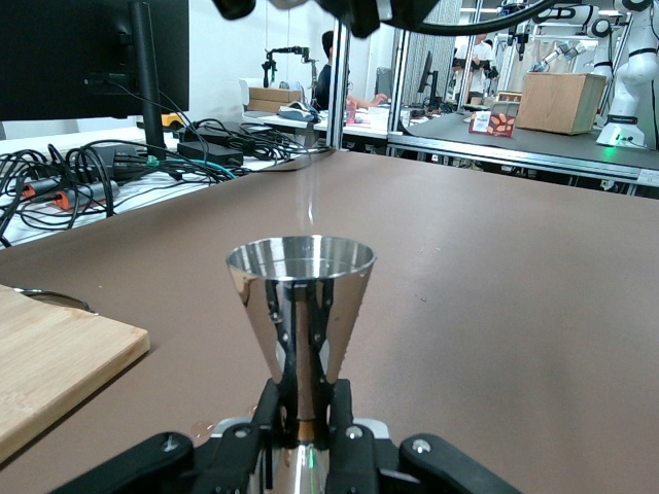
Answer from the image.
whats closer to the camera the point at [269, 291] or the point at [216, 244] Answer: The point at [269, 291].
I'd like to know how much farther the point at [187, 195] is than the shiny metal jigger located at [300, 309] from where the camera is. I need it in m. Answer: 0.64 m.
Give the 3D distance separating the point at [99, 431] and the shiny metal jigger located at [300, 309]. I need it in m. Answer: 0.23 m.
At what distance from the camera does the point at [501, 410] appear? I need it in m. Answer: 0.30 m.
